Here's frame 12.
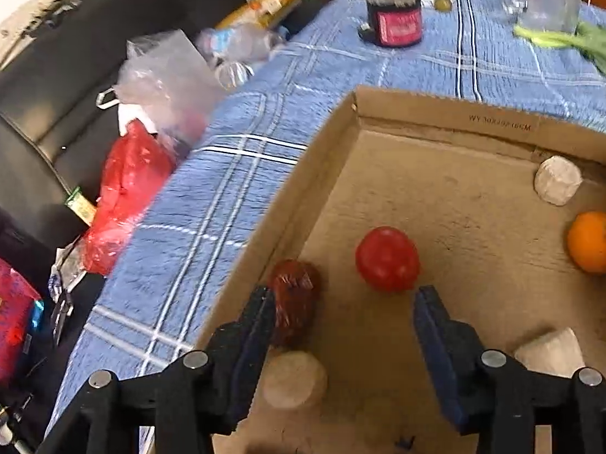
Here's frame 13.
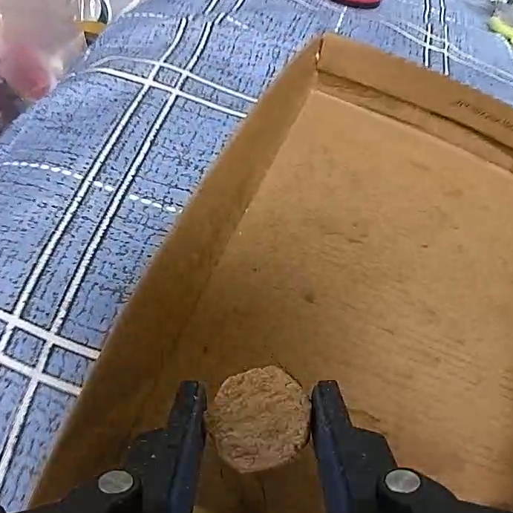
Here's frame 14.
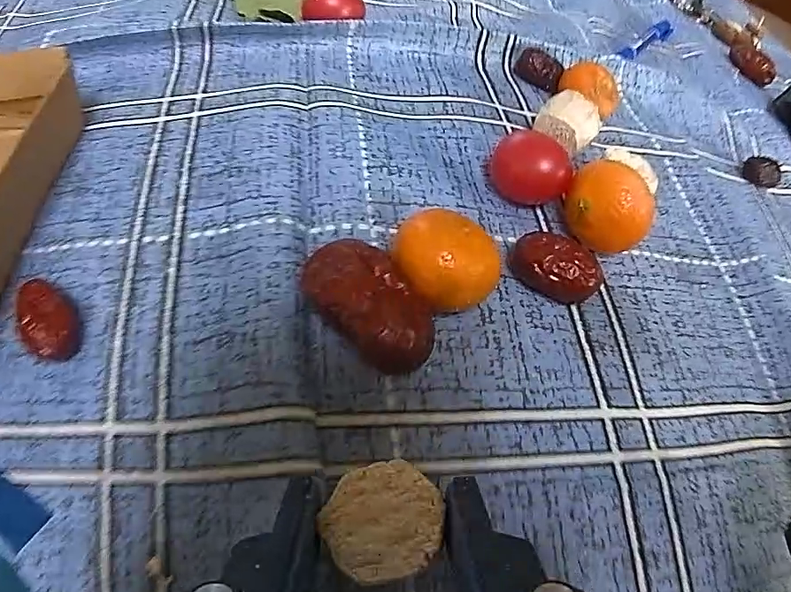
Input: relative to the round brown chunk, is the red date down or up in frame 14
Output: Up
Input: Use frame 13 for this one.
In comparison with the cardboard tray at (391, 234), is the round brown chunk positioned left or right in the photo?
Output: Left
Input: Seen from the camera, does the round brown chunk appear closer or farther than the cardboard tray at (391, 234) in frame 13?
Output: Closer
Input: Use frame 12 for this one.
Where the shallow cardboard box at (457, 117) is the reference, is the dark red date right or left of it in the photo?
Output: Left
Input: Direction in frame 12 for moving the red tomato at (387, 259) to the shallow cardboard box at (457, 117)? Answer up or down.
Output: Up
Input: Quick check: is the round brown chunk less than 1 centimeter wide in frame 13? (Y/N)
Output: N
